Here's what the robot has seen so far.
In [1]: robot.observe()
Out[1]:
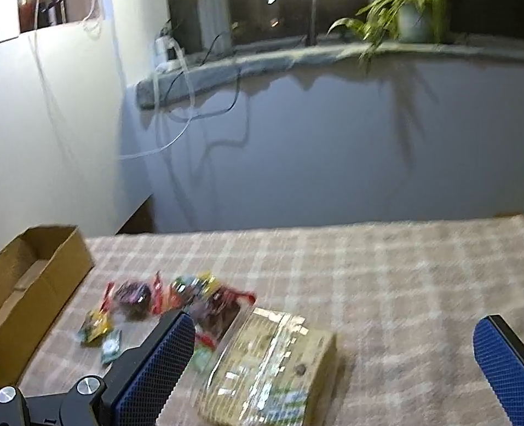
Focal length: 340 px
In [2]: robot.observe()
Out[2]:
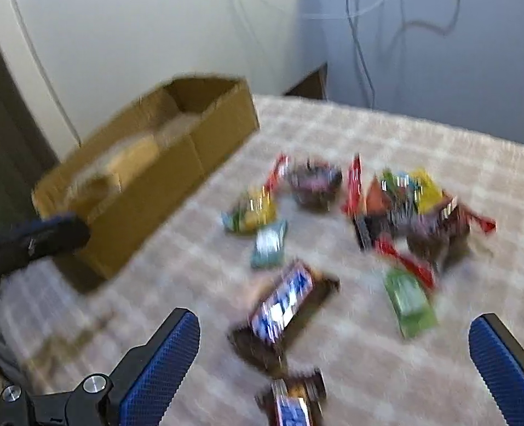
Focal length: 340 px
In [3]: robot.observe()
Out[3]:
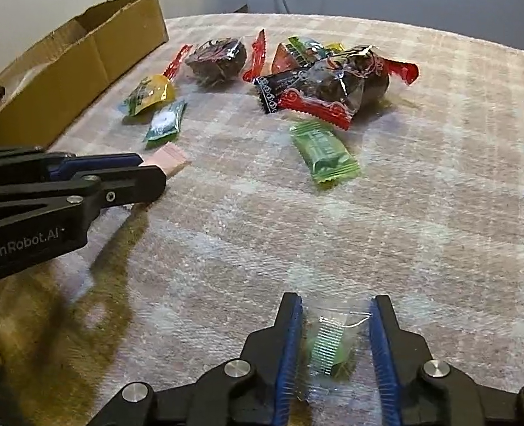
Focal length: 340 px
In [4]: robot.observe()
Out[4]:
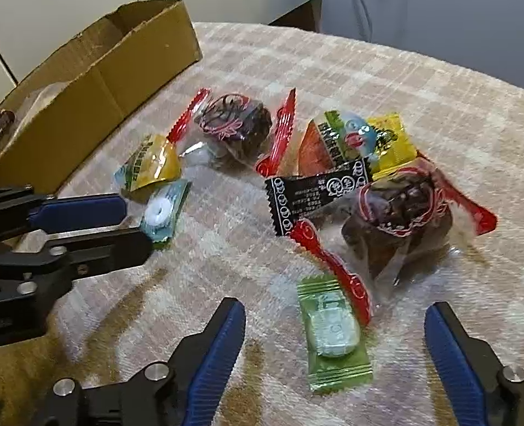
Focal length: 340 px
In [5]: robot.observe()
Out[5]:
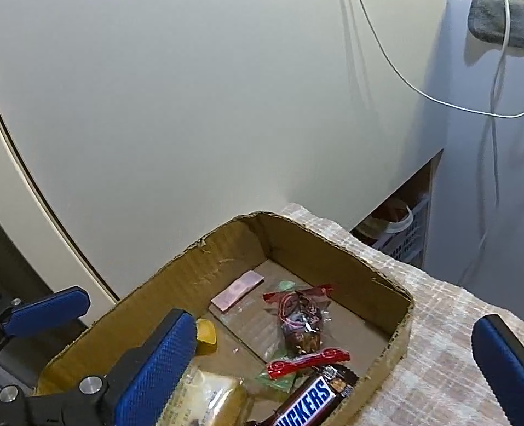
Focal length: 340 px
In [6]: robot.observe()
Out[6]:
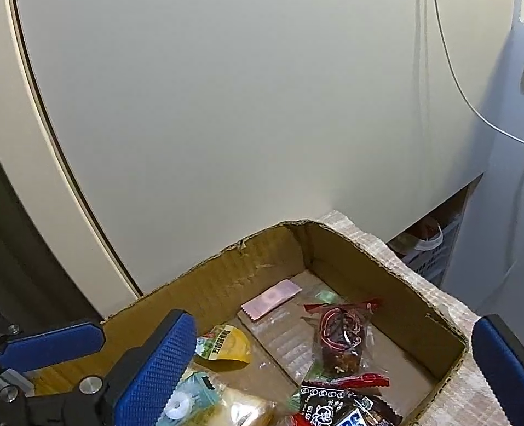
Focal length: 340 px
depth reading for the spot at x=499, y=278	64.1 cm.
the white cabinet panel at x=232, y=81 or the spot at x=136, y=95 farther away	The white cabinet panel at x=232, y=81.
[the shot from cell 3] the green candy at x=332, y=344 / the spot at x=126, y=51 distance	33.8 cm.
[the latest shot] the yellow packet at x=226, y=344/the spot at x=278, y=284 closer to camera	The yellow packet at x=226, y=344.
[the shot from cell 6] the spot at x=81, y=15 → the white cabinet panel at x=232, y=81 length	13.6 cm.
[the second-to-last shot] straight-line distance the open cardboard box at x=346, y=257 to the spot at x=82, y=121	23.1 cm.
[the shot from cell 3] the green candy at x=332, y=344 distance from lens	11.3 cm.
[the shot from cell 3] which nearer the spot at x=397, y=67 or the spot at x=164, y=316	The spot at x=164, y=316.
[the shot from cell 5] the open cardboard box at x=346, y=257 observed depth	23.0 cm.
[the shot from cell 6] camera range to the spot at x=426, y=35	31.9 cm.
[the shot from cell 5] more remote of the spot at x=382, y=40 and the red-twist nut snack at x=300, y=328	The spot at x=382, y=40.
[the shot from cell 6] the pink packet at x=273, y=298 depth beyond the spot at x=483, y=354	20.0 cm.
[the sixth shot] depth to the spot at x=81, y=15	16.7 cm.
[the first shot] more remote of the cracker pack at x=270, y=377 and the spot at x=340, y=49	The spot at x=340, y=49.
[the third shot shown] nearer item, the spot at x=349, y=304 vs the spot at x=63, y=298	The spot at x=349, y=304.
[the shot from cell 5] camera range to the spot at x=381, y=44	39.6 cm.
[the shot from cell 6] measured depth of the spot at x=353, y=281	24.6 cm.
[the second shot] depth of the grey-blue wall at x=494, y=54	53.3 cm.
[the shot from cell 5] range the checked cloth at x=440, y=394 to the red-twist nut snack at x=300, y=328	11.3 cm.
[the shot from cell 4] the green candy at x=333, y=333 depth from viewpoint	12.8 cm.
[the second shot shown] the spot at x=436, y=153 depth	29.9 cm.
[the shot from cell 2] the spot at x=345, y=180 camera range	30.6 cm.
